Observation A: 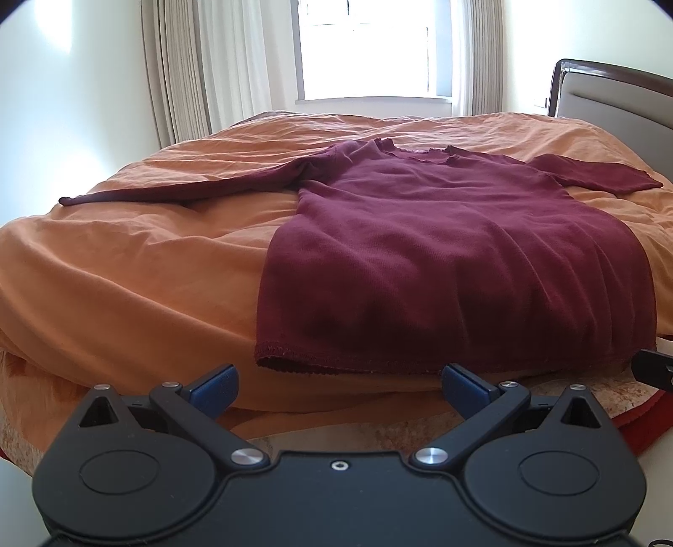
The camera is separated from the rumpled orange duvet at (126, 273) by twenty-four centimetres.
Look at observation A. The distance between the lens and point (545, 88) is one hundred sixty-three centimetres.
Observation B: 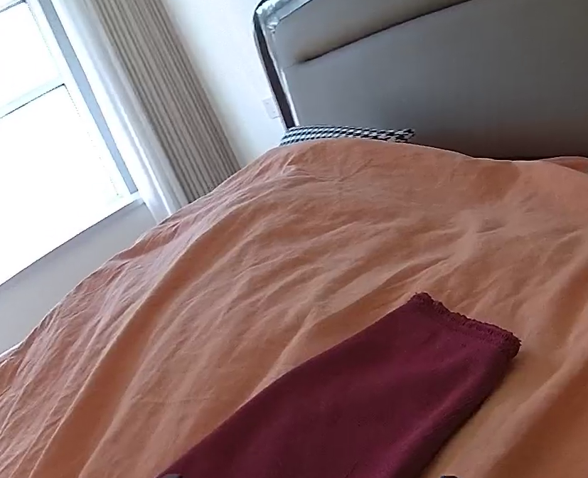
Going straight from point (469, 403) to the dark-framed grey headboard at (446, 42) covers ninety-three centimetres.
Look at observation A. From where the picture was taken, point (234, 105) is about two hundred thirty-five centimetres away.
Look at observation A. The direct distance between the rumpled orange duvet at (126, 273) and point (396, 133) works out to sixty-nine centimetres.
